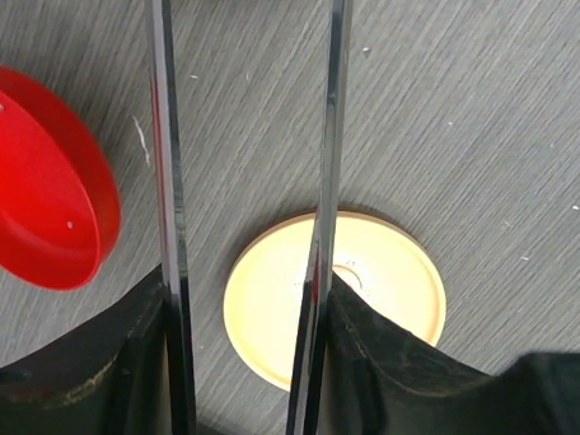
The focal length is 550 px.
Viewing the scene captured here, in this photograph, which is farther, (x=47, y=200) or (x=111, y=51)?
(x=47, y=200)

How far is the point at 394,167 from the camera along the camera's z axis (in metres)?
0.270

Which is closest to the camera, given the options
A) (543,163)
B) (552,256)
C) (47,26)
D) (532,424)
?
(532,424)

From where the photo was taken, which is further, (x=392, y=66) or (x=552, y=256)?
(x=552, y=256)

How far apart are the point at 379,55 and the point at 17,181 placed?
189mm

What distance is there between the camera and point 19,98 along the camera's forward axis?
203 millimetres

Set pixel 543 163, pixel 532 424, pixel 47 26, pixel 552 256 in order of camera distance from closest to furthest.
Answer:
pixel 532 424 → pixel 47 26 → pixel 543 163 → pixel 552 256

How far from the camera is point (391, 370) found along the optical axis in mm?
77

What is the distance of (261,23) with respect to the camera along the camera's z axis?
0.241m

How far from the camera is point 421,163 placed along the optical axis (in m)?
0.270

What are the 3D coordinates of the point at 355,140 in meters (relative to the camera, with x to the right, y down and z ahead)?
(0.031, -0.037, 0.264)

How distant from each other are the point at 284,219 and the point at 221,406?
136 mm

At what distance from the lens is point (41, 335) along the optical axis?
1.051 ft

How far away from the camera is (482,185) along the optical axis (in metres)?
0.274

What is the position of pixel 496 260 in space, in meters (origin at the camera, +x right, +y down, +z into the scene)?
(0.106, 0.022, 0.293)

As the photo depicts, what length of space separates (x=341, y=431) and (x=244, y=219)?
0.633ft

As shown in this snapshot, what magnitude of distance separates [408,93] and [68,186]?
0.169 m

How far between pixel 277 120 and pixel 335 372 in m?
0.176

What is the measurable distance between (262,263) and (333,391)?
17.6 centimetres

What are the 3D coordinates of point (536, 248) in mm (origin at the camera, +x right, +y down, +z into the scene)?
(125, 16, 289)

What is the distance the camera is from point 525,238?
28.7 centimetres

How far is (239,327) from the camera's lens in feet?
0.976
